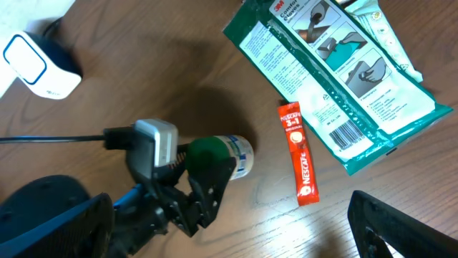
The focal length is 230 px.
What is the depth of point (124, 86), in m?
0.475
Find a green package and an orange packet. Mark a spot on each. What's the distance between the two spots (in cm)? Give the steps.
Green package: at (328, 67), depth ≈ 31.2 cm
Orange packet: at (288, 110), depth ≈ 34.7 cm
Gap in the image plane ≈ 7.1 cm
Depth gap = 34.7 - 31.2 = 3.5 cm
Straight-line distance = √(gap in the image plane² + depth gap²) = √(7.1² + 3.5²) = 7.9 cm
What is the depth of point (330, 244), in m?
0.352
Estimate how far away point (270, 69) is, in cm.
35.5
